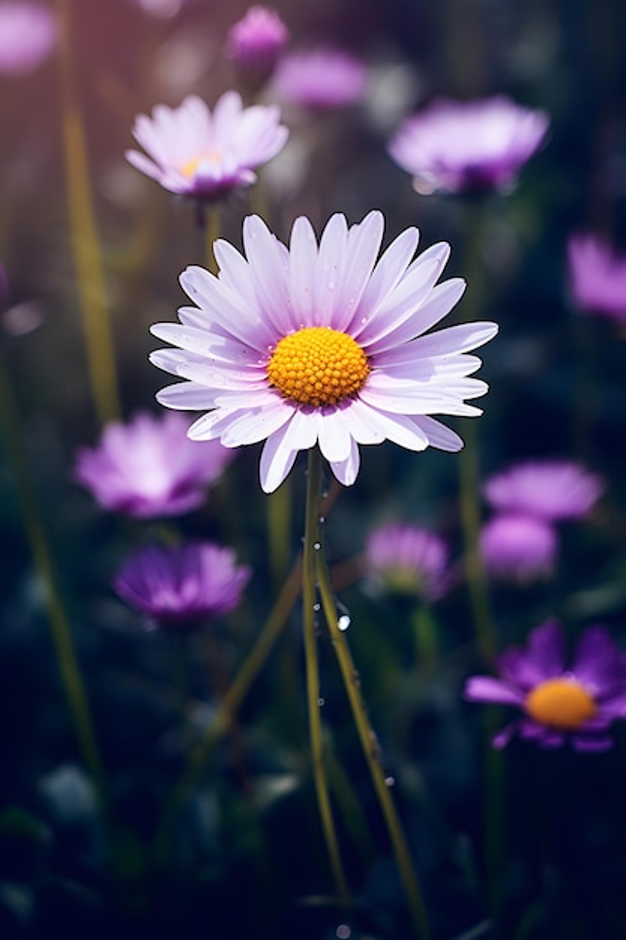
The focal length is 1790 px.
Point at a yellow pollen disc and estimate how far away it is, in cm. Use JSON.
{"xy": [317, 367], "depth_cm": 23.1}
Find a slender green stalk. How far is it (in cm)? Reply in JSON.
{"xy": [311, 664], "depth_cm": 23.4}
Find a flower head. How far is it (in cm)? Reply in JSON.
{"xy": [323, 347], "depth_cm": 23.3}
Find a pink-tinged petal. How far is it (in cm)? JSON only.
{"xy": [440, 344], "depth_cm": 23.2}
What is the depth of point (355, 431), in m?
0.22
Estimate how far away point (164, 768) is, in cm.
33.3
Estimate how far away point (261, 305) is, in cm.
23.5
